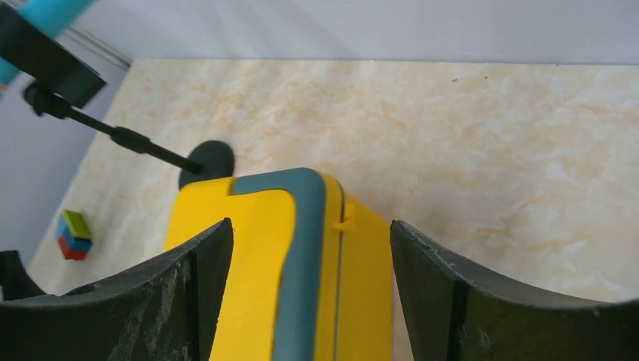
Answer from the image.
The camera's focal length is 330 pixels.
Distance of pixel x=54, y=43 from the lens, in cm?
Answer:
30.3
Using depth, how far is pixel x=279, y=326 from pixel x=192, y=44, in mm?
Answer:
572
